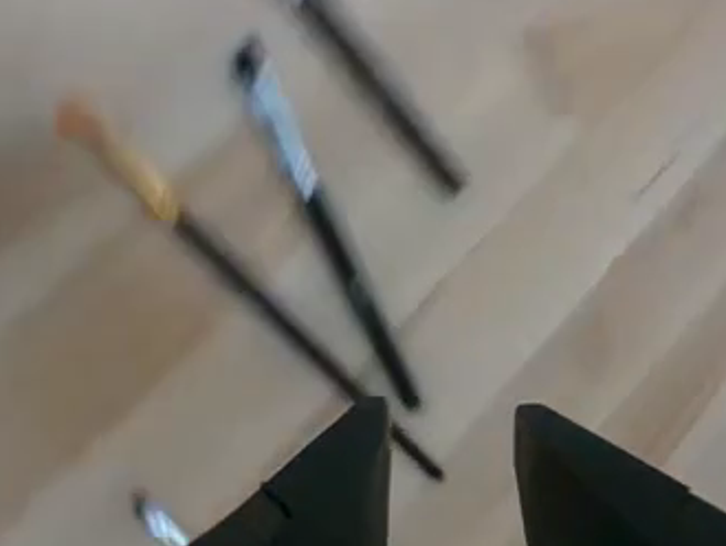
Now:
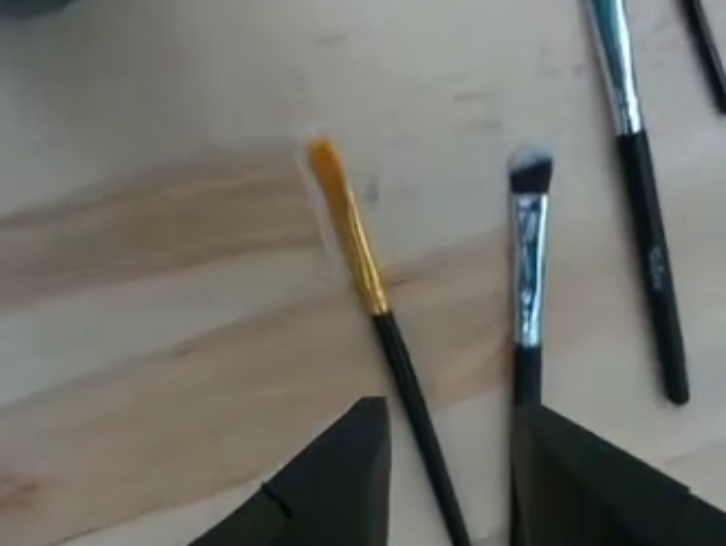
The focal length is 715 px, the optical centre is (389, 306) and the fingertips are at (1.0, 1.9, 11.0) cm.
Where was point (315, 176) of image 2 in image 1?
[71, 139]
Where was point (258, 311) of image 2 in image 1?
[75, 262]
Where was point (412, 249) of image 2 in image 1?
[174, 163]
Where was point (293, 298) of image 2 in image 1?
[98, 242]
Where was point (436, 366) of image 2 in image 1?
[250, 238]
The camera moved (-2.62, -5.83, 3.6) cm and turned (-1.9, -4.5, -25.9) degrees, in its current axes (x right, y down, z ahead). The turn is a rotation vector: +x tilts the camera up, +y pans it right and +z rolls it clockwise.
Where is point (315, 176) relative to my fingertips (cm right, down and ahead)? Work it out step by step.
In image 1: (71, 139)
Lens distortion: small
Without the rotation = (71, 139) rotated by (1.9, 4.5, 25.9) degrees = (238, 11)
Disparity in y = 11 - 176 = -165 px
Pixels from centre = 11 - 306 = -295 px
Depth = (focal length * move down - pixels from centre * move ahead) / disparity = (715 * (-5.83) - (-295) * 3.6) / (-165) = (-4168.45 - (-1062)) / (-165) = -3106.45 / (-165) = 18.8 cm
Right of the camera = (x - centre x) * depth / focal length = (315 - 389) * 18.8 / 715 = -1.9 cm
Down from the camera = (y - centre y) * depth / focal length = (176 - 306) * 18.8 / 715 = -3.4 cm
From the fingertips = (right, down, depth) - fingertips = (-1.9, -3.4, 18.8) - (1.0, 1.9, 11.0) = (-2.9, -5.3, 7.8) cm
Between the fingers? no
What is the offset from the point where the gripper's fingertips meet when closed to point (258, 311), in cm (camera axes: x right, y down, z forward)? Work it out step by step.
In image 1: (75, 262)
Lens distortion: small
Without the rotation = (75, 262) rotated by (1.9, 4.5, 25.9) degrees = (191, 123)
Disparity in y = 123 - 311 = -188 px
Pixels from centre = 123 - 306 = -183 px
Depth = (focal length * move down - pixels from centre * move ahead) / disparity = (715 * (-5.83) - (-183) * 3.6) / (-188) = (-4168.45 - (-658.8)) / (-188) = -3509.65 / (-188) = 18.7 cm
Right of the camera = (x - centre x) * depth / focal length = (258 - 389) * 18.7 / 715 = -3.4 cm
Down from the camera = (y - centre y) * depth / focal length = (311 - 306) * 18.7 / 715 = 0.1 cm
From the fingertips = (right, down, depth) - fingertips = (-3.4, 0.1, 18.7) - (1.0, 1.9, 11.0) = (-4.4, -1.8, 7.7) cm
Between the fingers? no
